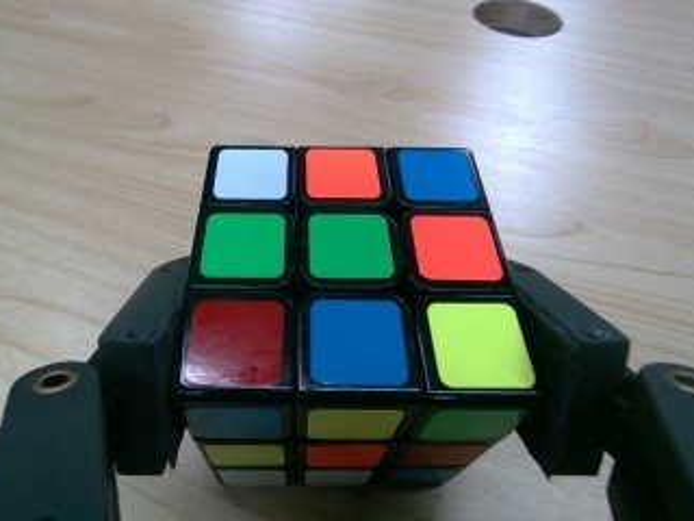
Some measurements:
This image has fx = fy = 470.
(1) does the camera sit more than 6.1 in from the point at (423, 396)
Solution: no
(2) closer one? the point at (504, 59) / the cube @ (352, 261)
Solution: the cube @ (352, 261)
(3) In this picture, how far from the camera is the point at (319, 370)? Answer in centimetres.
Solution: 6 cm
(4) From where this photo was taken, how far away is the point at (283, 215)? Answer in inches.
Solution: 3 in
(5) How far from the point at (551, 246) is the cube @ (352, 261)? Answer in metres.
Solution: 0.12 m
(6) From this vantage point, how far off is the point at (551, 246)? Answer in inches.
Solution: 7 in
